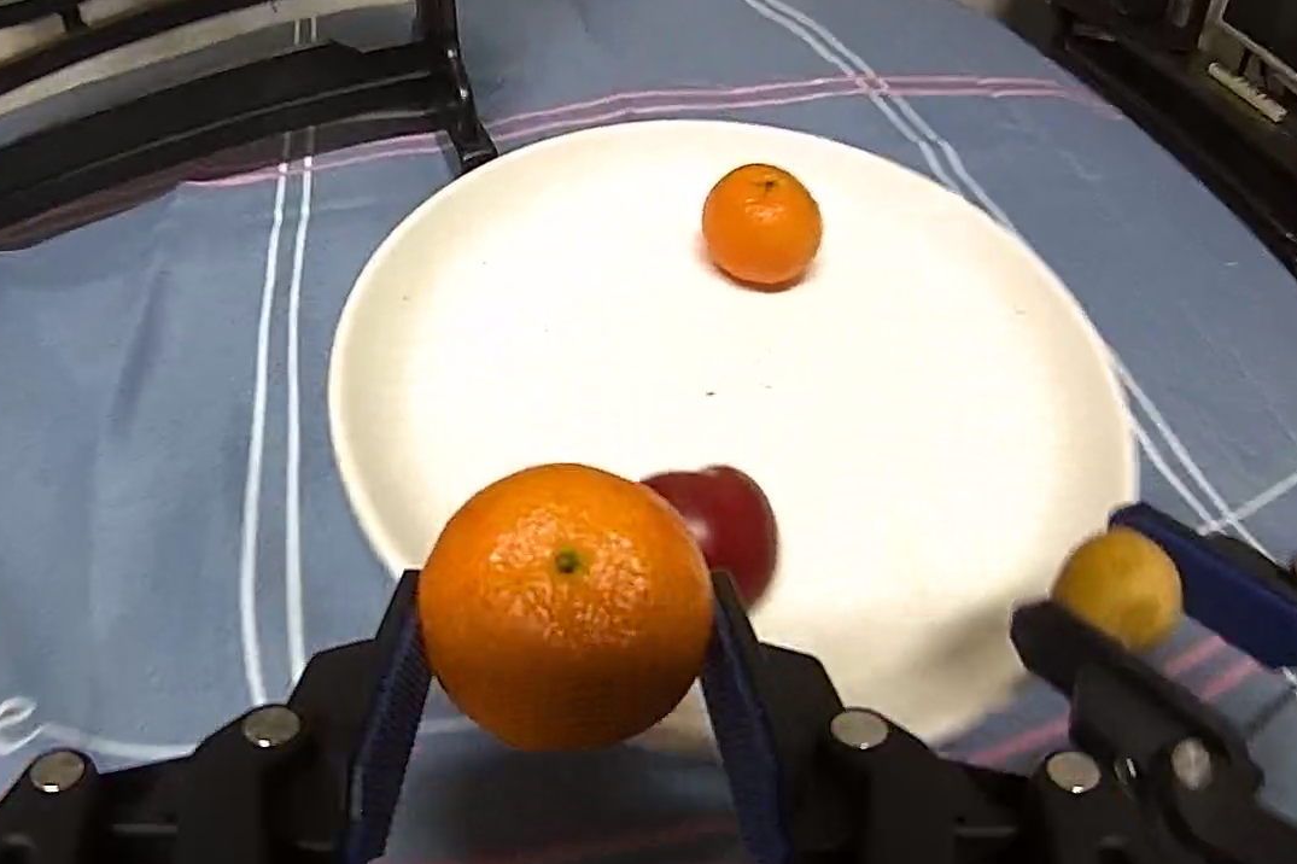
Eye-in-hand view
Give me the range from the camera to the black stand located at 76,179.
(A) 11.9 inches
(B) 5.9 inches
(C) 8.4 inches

A

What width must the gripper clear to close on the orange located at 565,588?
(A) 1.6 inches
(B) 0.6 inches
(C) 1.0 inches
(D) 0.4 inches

A

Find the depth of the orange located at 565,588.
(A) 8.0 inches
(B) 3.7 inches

B

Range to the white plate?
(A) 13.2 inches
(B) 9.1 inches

B

